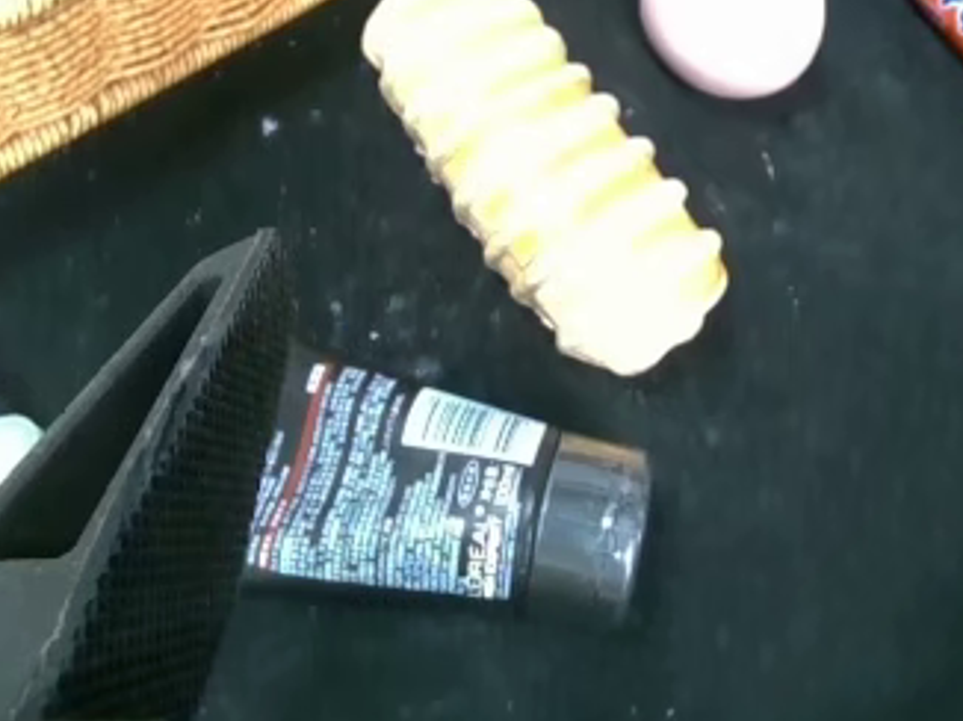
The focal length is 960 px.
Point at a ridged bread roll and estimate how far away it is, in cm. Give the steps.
Pixel: (568, 205)
Edges: (465, 224), (616, 106)
Span in pixels = √((616 - 465)² + (224 - 106)²) = 192 px
Real span ≈ 6.1 cm
Depth = focal length × real span / span in pixels = 960 × 6.1 / 192 = 30.5 cm
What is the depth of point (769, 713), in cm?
27.8
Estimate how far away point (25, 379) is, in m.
0.26
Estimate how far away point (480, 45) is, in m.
0.30
